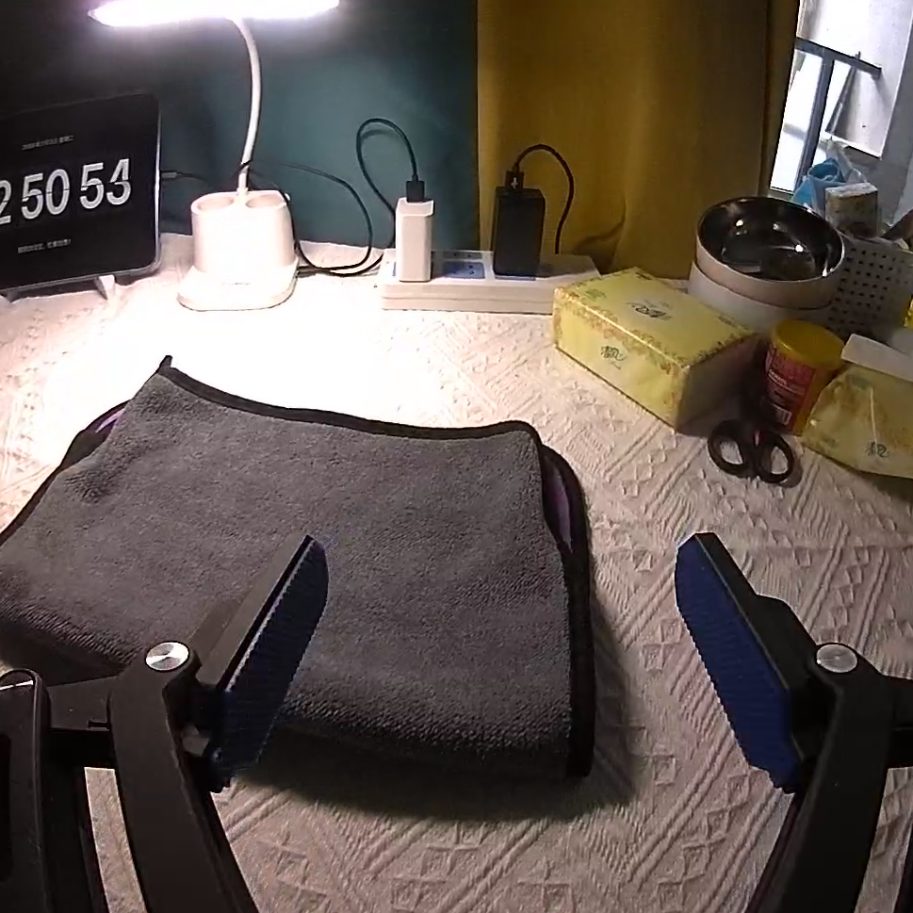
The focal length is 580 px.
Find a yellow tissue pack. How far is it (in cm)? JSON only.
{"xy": [652, 340], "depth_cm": 36.0}
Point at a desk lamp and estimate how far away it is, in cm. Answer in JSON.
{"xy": [244, 234], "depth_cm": 45.8}
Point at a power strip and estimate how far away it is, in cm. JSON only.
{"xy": [464, 285], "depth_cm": 46.6}
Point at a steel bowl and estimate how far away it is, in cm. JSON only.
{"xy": [768, 251], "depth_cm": 42.3}
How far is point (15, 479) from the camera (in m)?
0.261
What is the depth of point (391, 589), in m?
0.243
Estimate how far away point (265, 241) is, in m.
0.467
